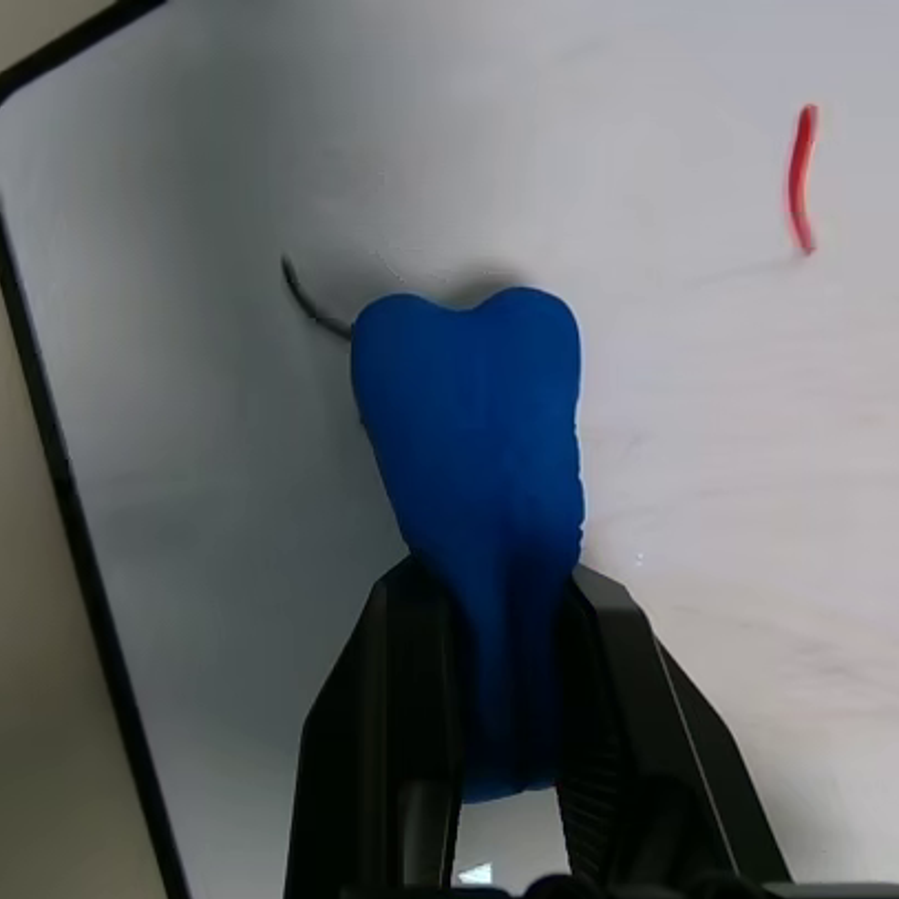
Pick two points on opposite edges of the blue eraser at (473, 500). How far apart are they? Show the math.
Real size: about 6.6 cm
Opposite edges: (463, 313), (490, 798)
Size in pixels = sqrt((490 - 463)^2 + (798 - 313)^2) = 486 px
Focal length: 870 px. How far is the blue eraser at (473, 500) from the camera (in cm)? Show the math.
Distance = focal length * real size / size in pixels = 870 * 6.6 / 486 = 11.8 cm
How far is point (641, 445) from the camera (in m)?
0.15
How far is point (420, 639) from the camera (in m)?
0.10
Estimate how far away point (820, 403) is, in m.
0.15
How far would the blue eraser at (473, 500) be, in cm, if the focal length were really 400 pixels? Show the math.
Distance = focal length * real size / size in pixels = 400 * 6.6 / 486 = 5.4 cm
